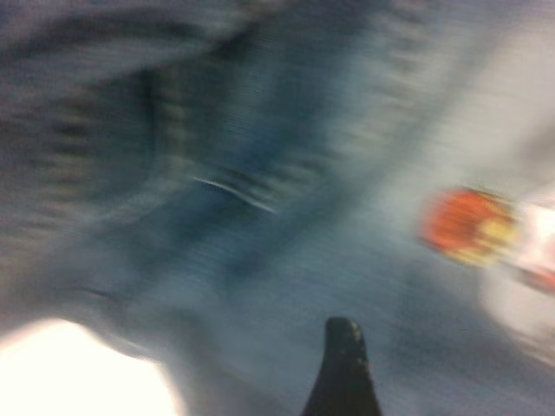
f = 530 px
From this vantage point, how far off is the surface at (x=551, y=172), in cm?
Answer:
about 21.6cm
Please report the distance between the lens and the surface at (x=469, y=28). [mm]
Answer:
about 229mm
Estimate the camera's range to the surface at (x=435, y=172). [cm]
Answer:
about 23.6cm
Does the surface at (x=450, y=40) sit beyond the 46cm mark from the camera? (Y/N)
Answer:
N
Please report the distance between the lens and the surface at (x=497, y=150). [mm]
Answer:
about 225mm
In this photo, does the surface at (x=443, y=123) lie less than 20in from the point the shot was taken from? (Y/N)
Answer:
Y
